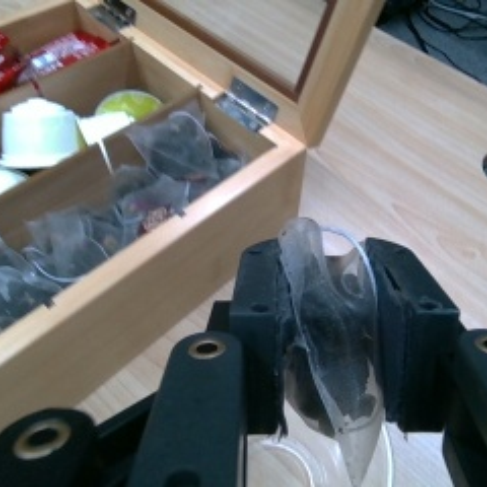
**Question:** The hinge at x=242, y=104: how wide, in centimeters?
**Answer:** 2 centimeters

